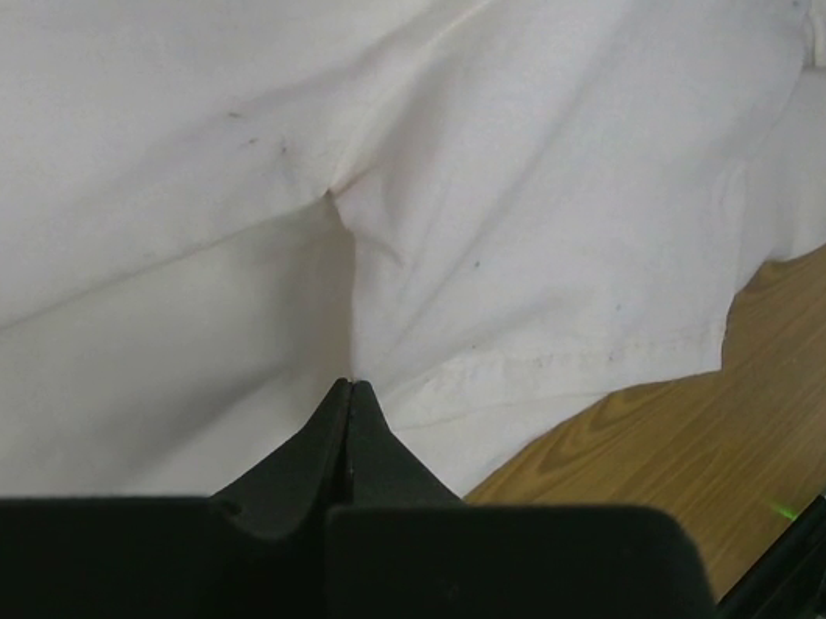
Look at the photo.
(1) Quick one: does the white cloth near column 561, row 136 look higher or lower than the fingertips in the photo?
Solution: higher
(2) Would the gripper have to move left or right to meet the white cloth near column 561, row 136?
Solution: right
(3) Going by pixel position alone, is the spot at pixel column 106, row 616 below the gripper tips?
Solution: yes
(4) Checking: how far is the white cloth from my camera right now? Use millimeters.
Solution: 177 mm
